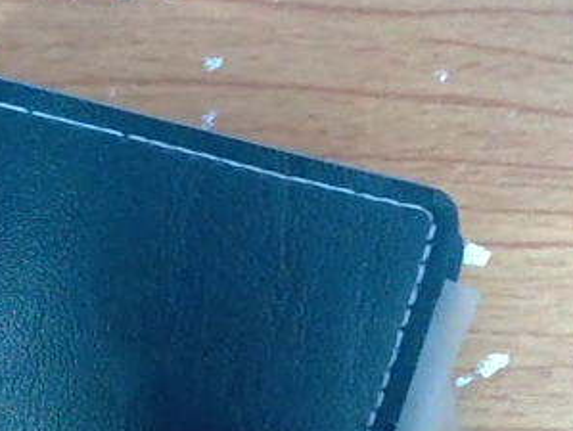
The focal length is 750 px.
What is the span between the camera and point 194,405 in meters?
0.10

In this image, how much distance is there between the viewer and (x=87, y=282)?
0.10 metres

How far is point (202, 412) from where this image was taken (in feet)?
0.32

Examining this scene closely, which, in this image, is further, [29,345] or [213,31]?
[213,31]

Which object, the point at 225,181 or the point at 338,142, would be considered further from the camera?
the point at 338,142

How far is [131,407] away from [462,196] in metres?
0.06

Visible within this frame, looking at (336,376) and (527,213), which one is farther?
(527,213)

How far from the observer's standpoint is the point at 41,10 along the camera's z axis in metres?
0.11

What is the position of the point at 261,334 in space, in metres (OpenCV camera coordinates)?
(-0.003, 0.016, 0.099)

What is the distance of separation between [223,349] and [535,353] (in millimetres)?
54

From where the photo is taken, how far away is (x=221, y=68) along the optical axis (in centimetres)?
11.7

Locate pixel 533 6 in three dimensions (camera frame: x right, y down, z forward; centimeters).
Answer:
(3.8, -3.2, 12.4)

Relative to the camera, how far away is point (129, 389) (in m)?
0.10

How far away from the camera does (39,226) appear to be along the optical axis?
3.79 inches

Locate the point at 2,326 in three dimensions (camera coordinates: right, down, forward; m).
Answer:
(-0.038, 0.015, 0.096)

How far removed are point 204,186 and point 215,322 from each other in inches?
0.70

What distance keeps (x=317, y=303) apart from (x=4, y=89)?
0.05m

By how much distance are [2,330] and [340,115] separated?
6.0cm

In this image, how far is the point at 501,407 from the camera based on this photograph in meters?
0.12

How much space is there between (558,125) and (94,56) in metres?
0.07

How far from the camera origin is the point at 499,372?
122mm
